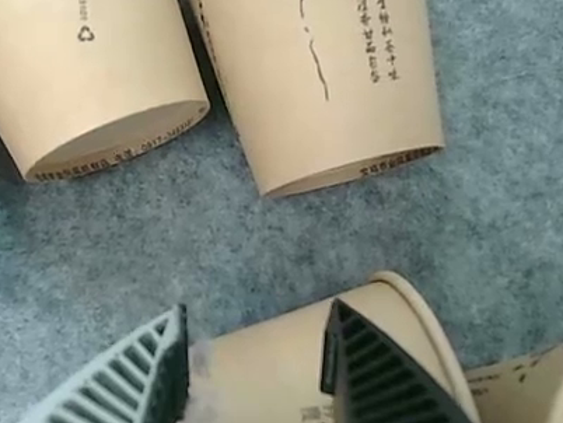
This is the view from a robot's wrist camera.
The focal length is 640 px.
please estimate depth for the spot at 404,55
The spot at 404,55 lies at roughly 14.9 cm from the camera.
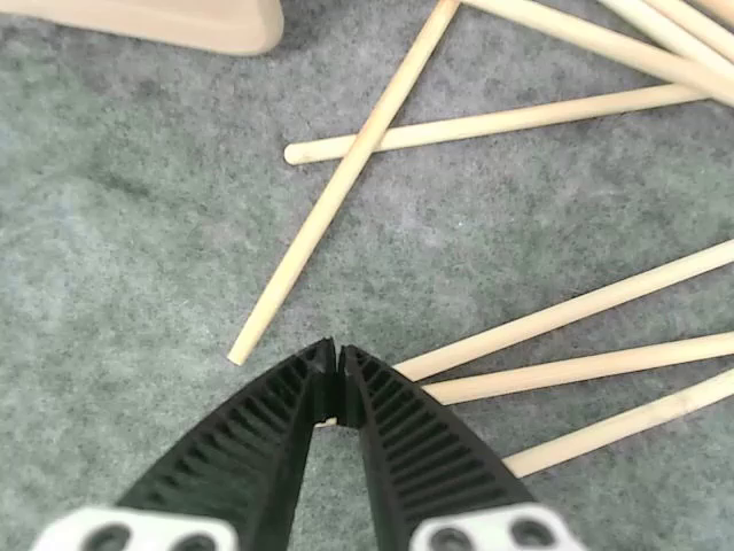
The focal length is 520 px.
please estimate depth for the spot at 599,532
The spot at 599,532 lies at roughly 13.7 cm from the camera.
